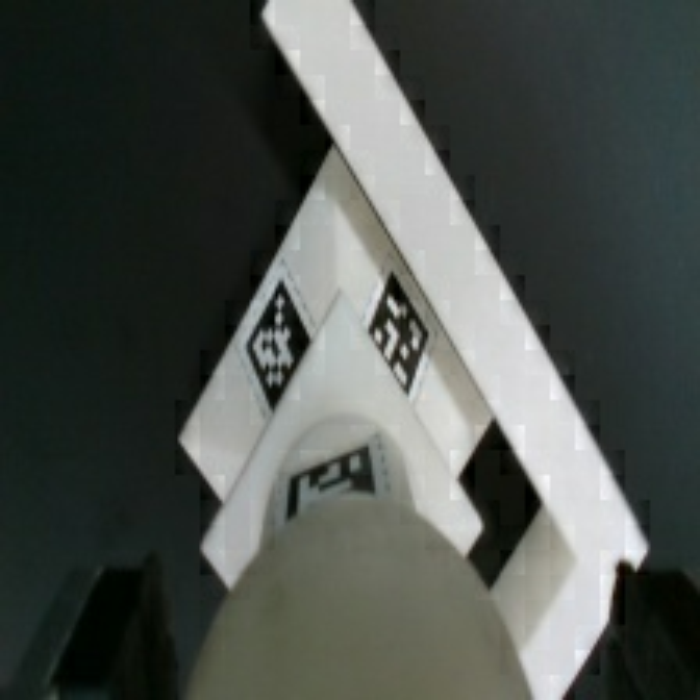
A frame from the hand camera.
Comparing the spot at pixel column 545, row 589 and the spot at pixel column 420, row 201, the more distant object is the spot at pixel column 545, row 589.
The spot at pixel column 545, row 589 and the spot at pixel column 504, row 120 are 102 millimetres apart.
Seen from the camera, the spot at pixel column 504, row 120 lies at a depth of 190 millimetres.
The spot at pixel column 457, row 460 lies at roughly 190 millimetres from the camera.
Between the spot at pixel column 257, row 582 and the spot at pixel column 160, row 285, the one that comes first in depth is the spot at pixel column 257, row 582.
The camera sees the spot at pixel column 670, row 323 at a depth of 204 millimetres.
